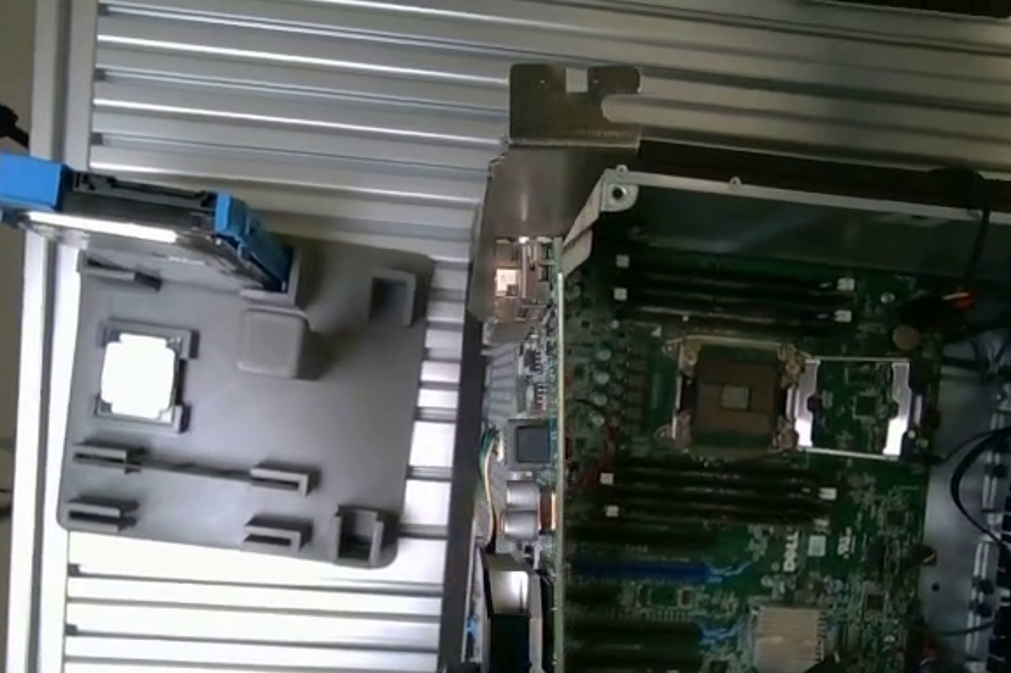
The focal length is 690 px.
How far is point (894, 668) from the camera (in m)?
0.469
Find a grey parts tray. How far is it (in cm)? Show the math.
Position in the image: (242, 421)
Endpoints: (74, 371), (415, 413)
Size in pixels = sqrt((415 - 74)^2 + (413 - 371)^2) = 344 px
Physical size ≈ 21.6 cm
Distance = focal length * physical size / size in pixels = 690 * 21.6 / 344 = 43.3 cm
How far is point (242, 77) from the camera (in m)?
0.442
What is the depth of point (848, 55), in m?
0.464
